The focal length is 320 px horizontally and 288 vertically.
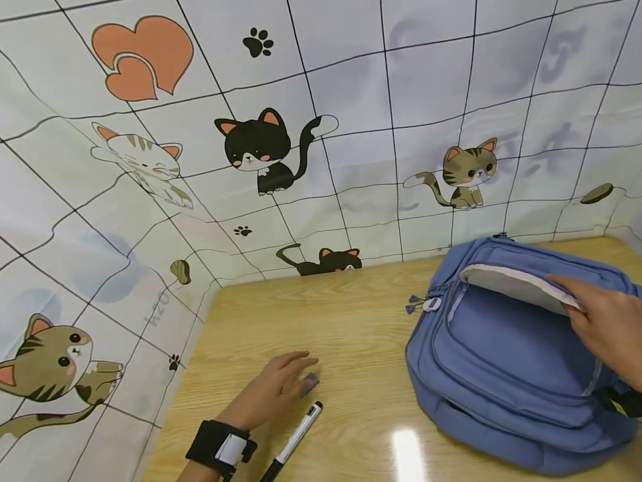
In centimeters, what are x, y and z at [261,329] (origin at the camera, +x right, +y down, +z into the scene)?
(-13.2, 21.9, 72.9)

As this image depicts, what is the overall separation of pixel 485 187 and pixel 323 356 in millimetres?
500

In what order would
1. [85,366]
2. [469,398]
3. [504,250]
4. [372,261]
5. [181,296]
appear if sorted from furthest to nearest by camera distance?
[372,261], [181,296], [504,250], [85,366], [469,398]

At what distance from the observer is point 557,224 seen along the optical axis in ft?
2.197

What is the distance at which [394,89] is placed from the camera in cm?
46.7

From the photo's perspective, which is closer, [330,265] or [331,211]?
[331,211]

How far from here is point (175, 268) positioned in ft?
2.276

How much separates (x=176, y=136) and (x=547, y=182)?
2.203 feet

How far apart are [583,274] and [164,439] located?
805 millimetres

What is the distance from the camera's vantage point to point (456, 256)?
0.680 metres

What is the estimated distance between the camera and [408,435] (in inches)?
18.45

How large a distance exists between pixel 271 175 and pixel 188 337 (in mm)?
431

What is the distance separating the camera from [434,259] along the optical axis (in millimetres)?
747

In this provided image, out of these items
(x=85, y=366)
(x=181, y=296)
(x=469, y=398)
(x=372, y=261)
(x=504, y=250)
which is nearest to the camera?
(x=469, y=398)

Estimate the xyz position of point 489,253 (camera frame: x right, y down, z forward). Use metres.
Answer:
(0.351, 0.028, 0.630)

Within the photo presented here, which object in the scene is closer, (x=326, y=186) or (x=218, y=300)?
(x=326, y=186)

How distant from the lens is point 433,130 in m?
0.515

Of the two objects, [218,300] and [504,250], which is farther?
[218,300]

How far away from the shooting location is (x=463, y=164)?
57.4cm

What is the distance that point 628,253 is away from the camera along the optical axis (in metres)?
0.622

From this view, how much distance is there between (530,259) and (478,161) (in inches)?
9.25

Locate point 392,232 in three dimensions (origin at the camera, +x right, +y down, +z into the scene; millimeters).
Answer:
(162, -22, 711)

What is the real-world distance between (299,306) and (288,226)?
0.738 feet
